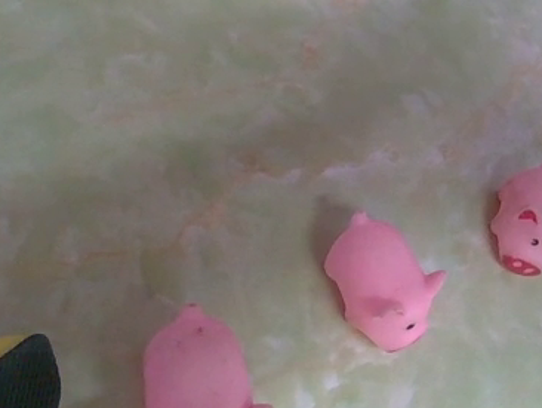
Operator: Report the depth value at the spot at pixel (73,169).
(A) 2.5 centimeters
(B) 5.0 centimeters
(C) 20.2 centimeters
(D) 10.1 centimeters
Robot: (C) 20.2 centimeters
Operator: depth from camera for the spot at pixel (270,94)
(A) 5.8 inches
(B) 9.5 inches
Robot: (B) 9.5 inches
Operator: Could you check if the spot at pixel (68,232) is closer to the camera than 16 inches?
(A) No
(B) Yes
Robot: (B) Yes
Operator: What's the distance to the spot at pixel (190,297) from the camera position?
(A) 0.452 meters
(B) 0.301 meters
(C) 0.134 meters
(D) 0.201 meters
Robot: (D) 0.201 meters
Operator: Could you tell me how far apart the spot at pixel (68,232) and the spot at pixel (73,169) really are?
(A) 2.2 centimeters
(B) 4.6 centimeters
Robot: (A) 2.2 centimeters
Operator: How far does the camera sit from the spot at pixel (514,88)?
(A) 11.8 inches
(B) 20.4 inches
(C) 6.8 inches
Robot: (A) 11.8 inches
